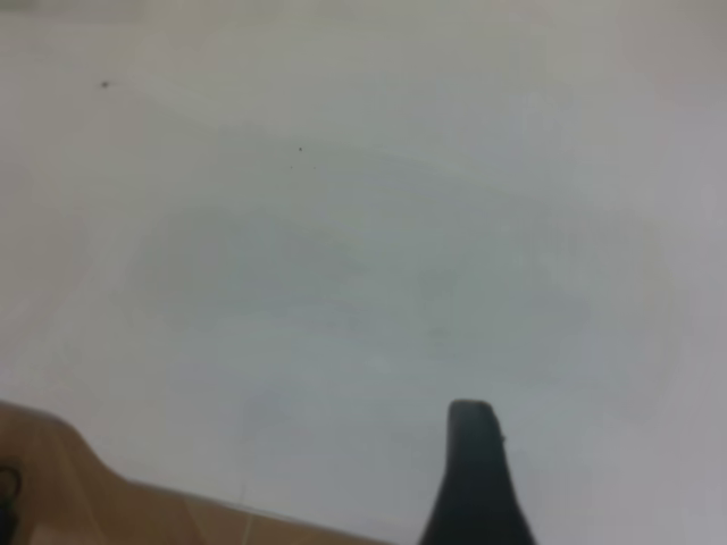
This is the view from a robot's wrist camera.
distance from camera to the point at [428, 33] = 23 inches
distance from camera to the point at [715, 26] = 23 inches
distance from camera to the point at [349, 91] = 21 inches
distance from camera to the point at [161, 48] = 22 inches
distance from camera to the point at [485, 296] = 18 inches
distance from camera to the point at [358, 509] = 16 inches
